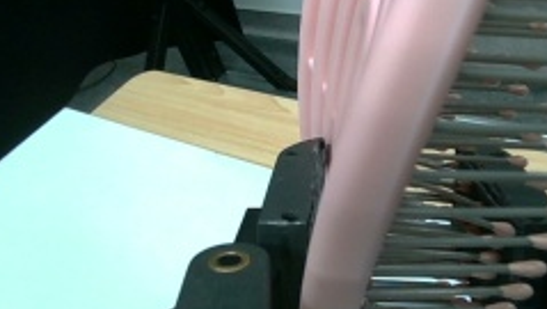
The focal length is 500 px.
Input: Compute the depth of the pink hairbrush near <378, 106> in camera coordinates.
Output: 5.2 centimeters
Input: For this image, determine the depth of the point at <287, 117>.
Output: 45.4 centimeters
Input: whether the point at <12, 191> is farther from the viewer than the point at <154, 259>
Output: Yes
